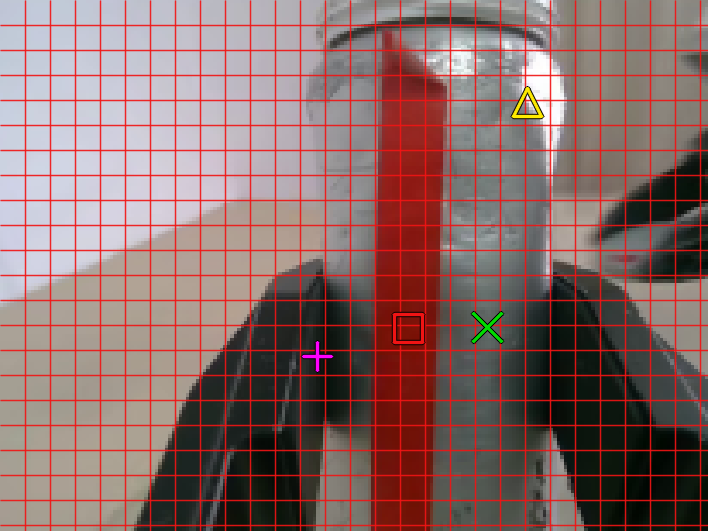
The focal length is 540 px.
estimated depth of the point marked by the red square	7.4 centimeters
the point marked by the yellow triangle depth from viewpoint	7.5 centimeters
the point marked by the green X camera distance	7.5 centimeters
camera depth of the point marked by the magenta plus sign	7.8 centimeters
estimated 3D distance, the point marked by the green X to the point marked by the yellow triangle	3.3 centimeters
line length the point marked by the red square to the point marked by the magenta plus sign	1.4 centimeters
